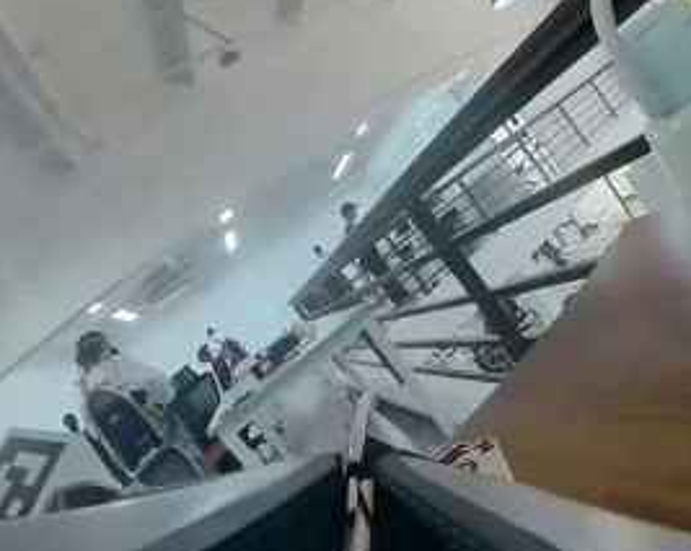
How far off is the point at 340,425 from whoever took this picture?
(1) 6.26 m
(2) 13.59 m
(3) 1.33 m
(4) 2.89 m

4

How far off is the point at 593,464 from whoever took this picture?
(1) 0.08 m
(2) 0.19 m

2

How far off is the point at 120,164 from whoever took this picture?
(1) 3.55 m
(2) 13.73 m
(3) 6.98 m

1

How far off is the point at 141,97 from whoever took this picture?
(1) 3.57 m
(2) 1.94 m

1

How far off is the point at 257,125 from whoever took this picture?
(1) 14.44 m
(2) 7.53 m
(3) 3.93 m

3

